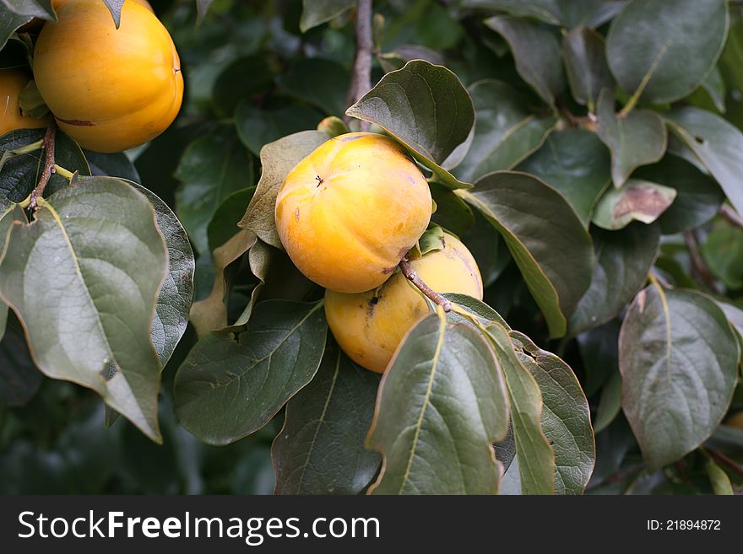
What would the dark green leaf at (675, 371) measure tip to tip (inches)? approximately 4.0 inches
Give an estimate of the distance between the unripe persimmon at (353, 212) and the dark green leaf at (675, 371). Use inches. approximately 10.7 inches
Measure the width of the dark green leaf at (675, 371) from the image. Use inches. approximately 2.7 inches
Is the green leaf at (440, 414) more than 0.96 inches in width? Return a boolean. true
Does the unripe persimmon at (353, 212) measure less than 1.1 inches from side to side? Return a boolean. false
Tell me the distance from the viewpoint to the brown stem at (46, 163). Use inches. approximately 19.5 inches
